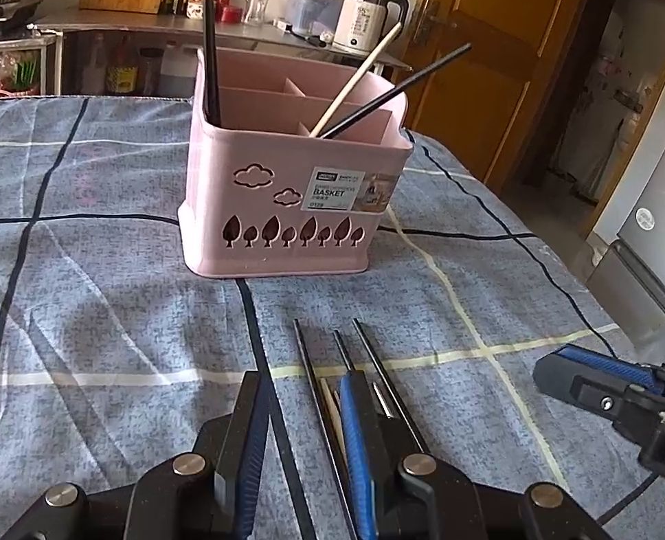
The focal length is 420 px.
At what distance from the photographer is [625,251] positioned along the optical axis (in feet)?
2.887

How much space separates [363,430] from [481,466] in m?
0.175

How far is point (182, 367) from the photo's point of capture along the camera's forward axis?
0.222 metres

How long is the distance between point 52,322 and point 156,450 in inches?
4.13

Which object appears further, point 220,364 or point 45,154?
point 45,154

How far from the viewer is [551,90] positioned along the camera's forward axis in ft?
5.459

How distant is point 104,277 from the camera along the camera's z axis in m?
0.250

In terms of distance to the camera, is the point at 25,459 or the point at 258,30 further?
the point at 258,30

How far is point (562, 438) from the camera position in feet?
0.831

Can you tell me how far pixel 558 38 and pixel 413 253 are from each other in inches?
69.46

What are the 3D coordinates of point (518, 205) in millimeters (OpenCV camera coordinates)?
(1276, -443, 2680)

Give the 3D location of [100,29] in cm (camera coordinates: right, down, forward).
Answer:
(-63.2, -67.5, 90.4)

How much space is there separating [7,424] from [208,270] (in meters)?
0.172

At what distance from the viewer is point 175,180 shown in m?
0.363

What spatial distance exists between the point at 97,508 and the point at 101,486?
12.3cm

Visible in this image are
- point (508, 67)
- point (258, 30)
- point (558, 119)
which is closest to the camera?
point (258, 30)

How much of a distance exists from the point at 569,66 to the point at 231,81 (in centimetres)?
328.5

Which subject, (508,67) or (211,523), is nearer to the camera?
(211,523)

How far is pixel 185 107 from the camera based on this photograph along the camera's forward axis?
52.0 centimetres

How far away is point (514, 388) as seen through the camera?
11.01 inches

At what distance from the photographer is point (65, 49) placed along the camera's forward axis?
0.935 m

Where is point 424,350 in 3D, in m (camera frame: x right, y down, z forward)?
(0.065, 0.057, 0.290)

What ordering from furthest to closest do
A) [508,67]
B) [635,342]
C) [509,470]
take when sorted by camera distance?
1. [508,67]
2. [635,342]
3. [509,470]
